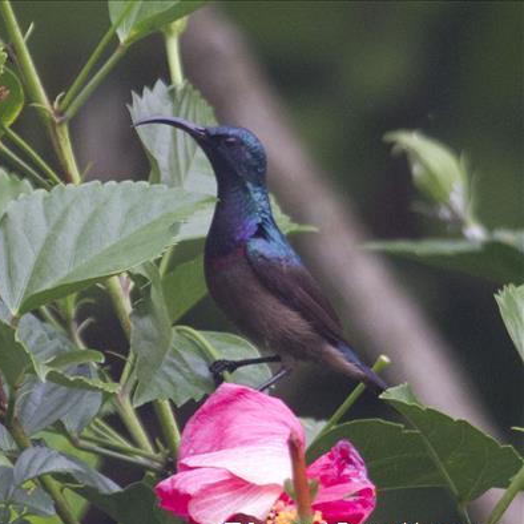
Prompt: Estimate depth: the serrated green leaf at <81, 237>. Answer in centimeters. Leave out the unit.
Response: 69.4

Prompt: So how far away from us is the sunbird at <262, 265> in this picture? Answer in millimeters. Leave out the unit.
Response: 843

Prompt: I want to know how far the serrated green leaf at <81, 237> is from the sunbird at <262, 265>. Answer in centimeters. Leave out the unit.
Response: 16.1

